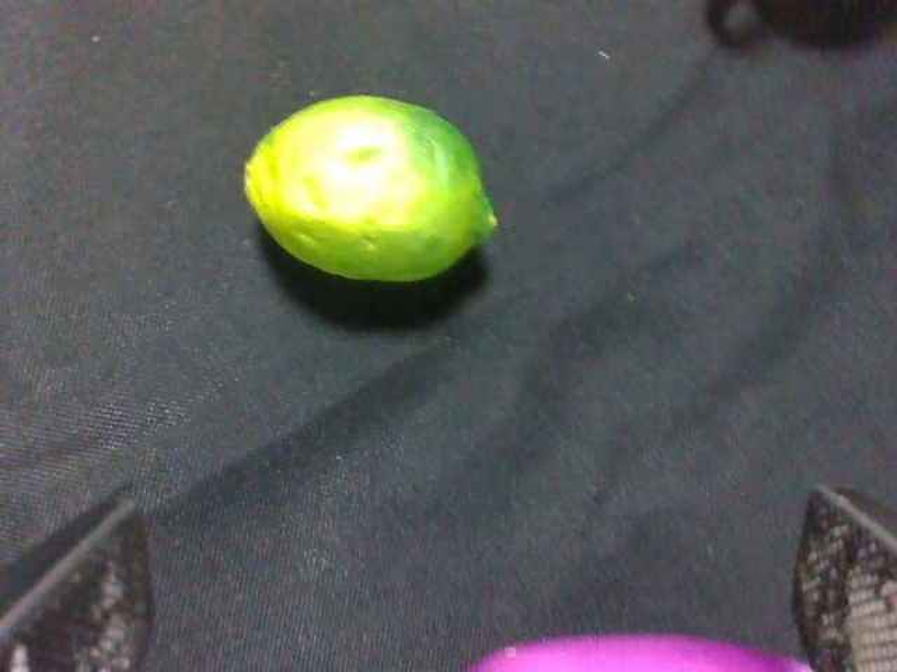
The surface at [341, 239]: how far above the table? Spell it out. Forty-nine millimetres
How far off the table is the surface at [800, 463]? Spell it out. Zero millimetres
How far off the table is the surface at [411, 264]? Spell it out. Forty-one millimetres
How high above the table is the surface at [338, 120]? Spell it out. Fifty-four millimetres
